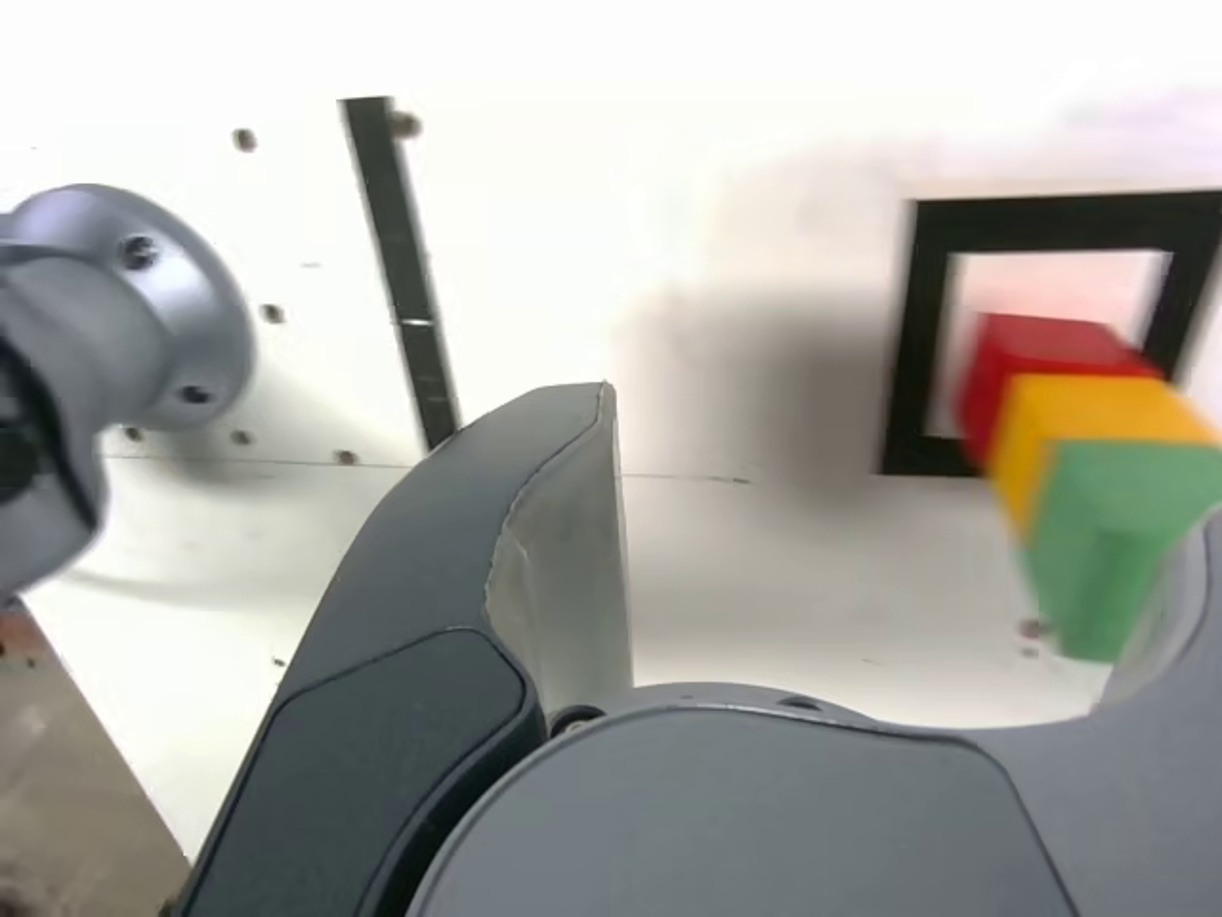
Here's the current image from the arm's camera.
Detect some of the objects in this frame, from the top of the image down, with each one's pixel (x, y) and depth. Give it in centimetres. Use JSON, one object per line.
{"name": "red block", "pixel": [1007, 346], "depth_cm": 23.2}
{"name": "yellow block", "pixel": [1039, 411], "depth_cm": 20.7}
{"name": "green block", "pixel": [1108, 514], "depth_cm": 16.8}

